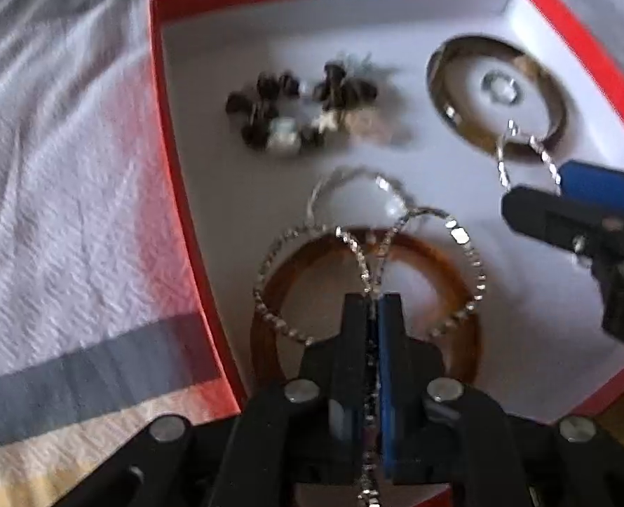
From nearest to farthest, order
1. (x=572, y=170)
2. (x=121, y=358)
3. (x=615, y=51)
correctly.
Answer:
(x=121, y=358)
(x=572, y=170)
(x=615, y=51)

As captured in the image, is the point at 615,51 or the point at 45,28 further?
the point at 615,51

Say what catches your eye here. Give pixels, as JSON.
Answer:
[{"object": "amber bangle", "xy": [449, 282]}]

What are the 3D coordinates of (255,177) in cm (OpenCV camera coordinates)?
(-2.2, -2.8, 16.1)

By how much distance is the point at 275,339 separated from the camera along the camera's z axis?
13.9cm

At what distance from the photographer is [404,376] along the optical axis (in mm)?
87

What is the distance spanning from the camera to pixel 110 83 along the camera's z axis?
0.572 feet

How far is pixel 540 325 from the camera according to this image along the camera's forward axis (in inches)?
5.92

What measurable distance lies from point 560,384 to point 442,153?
0.358 ft

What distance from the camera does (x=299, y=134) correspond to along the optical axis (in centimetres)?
16.3

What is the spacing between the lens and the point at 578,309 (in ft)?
0.51

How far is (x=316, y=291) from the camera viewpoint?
0.486 ft

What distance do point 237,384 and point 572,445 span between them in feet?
0.26

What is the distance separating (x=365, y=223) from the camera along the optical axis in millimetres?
160

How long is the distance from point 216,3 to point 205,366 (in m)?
0.14

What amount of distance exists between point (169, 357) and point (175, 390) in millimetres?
11

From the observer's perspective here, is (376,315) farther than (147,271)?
No

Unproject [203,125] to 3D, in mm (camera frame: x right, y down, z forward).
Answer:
(-45, -50, 166)
